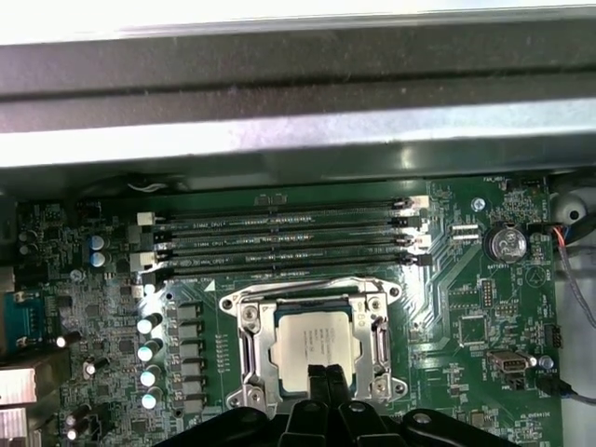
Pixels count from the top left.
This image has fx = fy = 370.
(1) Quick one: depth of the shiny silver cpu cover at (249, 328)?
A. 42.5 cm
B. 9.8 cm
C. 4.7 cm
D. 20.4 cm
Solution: D
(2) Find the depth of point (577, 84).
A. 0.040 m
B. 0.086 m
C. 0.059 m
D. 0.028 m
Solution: C
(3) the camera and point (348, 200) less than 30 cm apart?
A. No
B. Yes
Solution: B
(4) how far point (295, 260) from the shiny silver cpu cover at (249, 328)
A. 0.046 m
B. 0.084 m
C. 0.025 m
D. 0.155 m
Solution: A
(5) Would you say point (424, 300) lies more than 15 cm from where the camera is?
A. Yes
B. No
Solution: A
